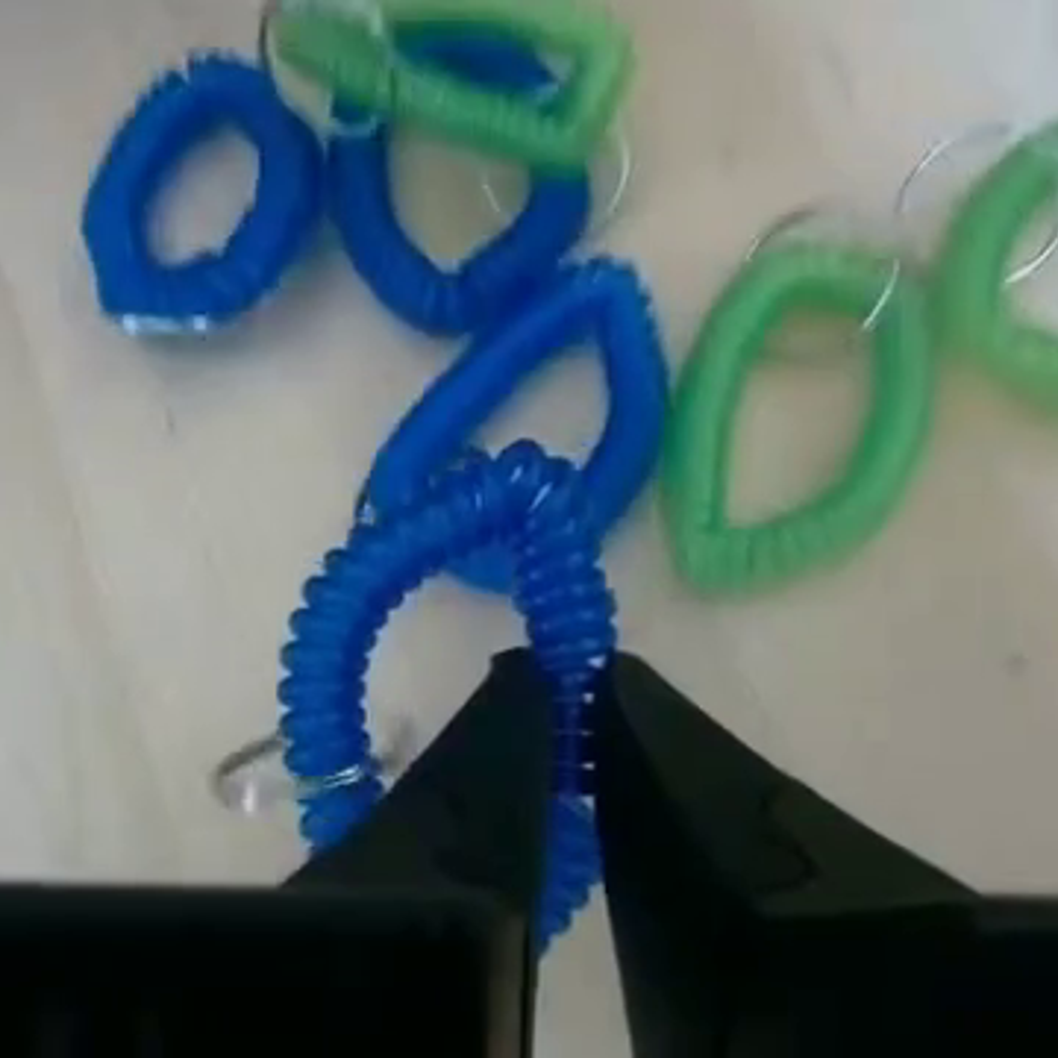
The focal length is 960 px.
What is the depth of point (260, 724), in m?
0.152
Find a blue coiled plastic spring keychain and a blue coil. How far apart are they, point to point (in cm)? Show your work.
Blue coiled plastic spring keychain: at (448, 304), depth ≈ 15.5 cm
Blue coil: at (160, 295), depth ≈ 15.9 cm
Difference across the image ≈ 4.8 cm
Depth difference = 15.9 − 15.5 = 0.4 cm
Distance = √(difference across the image² + depth difference²) = √(4.8² + 0.4²) = 4.8 cm
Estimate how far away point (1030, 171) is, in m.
0.153
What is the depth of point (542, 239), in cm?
15.4
